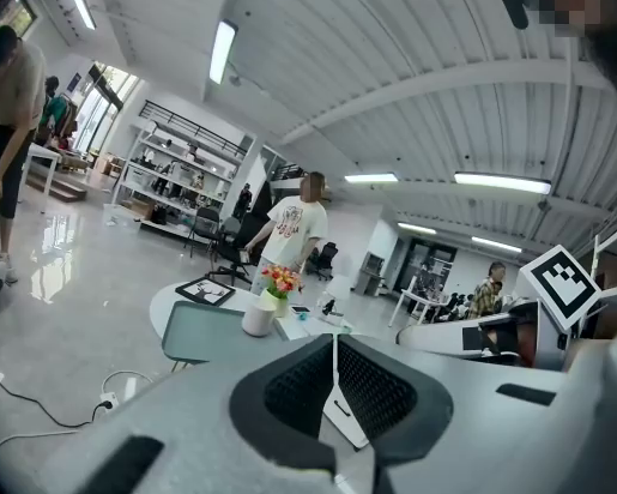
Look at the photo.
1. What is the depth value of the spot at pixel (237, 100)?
9.2 feet
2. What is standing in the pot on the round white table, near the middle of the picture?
A bunch of colorful flowers
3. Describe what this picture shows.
A wide-angle view from a gripper shows a bright indoor workspace with people, a shelving unit, chairs, and a round white table holding flowers and a tray.
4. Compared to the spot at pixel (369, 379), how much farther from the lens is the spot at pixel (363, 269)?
16.2 feet
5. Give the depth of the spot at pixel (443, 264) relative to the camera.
13.9 feet
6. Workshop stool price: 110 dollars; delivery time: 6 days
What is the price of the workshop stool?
110 dollars
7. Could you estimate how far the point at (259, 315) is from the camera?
1.6 feet
